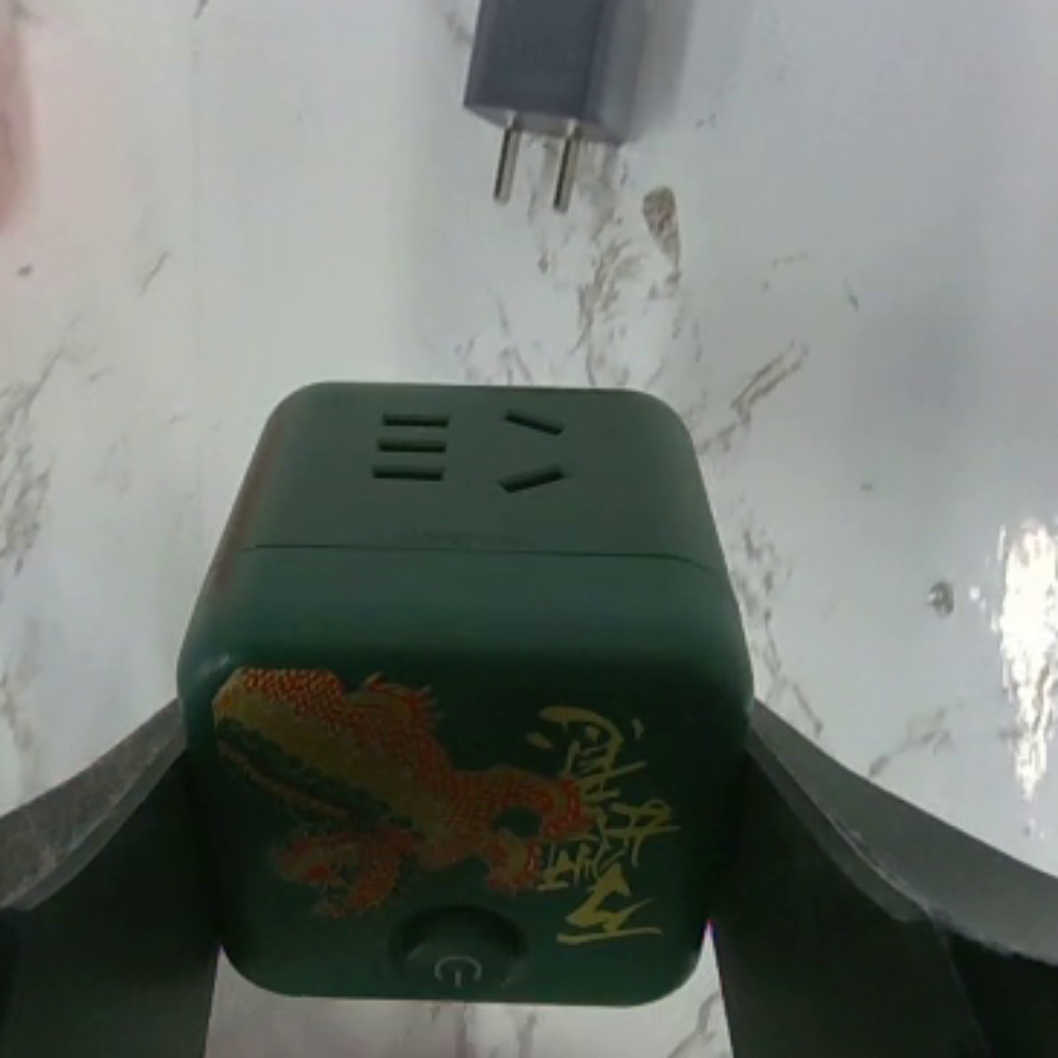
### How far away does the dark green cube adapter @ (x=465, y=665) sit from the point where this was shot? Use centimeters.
around 10.7 centimeters

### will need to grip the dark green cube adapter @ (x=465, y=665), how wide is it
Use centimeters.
around 5.5 centimeters

